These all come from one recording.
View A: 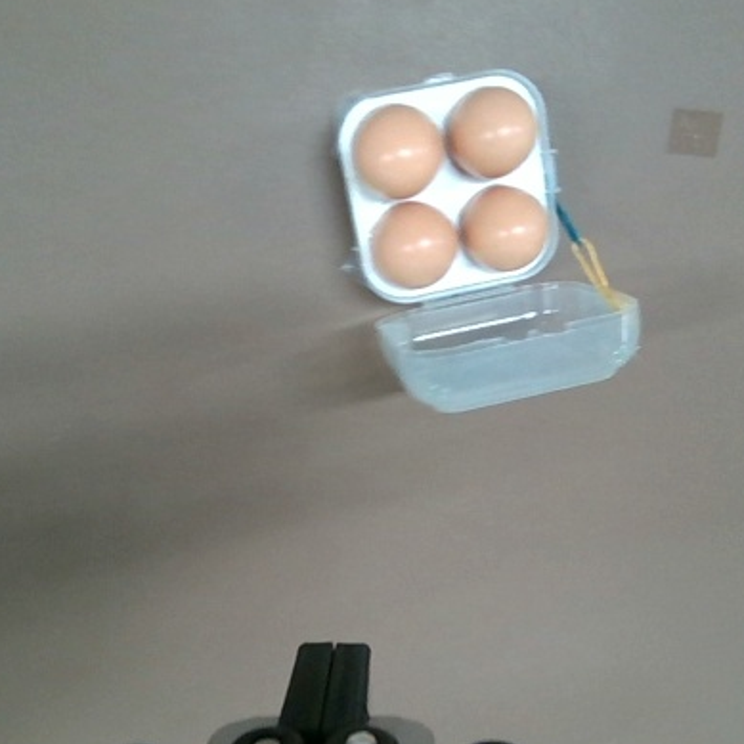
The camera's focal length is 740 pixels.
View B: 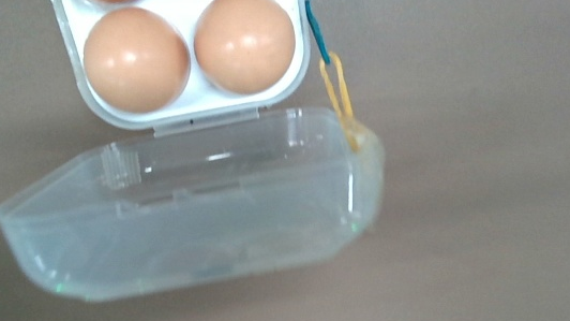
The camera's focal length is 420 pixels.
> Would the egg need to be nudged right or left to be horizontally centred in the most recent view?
Right
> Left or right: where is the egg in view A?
Right
